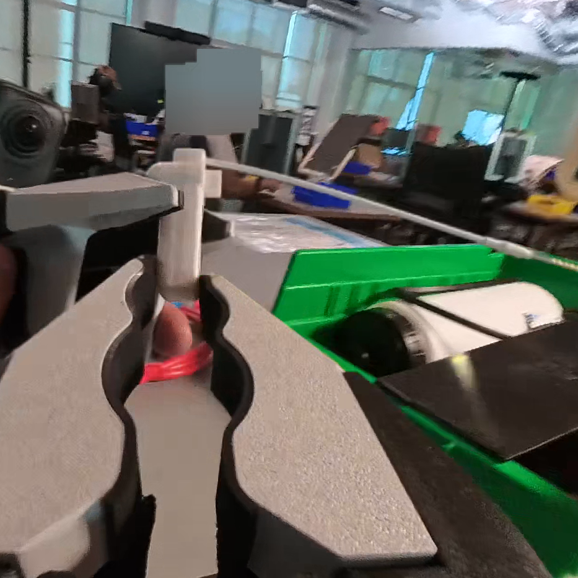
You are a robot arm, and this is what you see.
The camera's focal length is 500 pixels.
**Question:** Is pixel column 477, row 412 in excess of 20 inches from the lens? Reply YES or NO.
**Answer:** NO.

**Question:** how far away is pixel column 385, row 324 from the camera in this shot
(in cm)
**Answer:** Roughly 35.2 centimetres.

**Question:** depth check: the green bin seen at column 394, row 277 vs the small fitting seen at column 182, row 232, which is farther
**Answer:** The green bin, by depth.

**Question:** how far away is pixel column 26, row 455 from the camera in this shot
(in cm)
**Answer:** Roughly 6.9 centimetres from the viewpoint.

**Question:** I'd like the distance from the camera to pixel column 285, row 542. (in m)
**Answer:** Close to 0.068 metres.

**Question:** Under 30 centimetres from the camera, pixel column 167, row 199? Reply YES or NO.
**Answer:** YES.

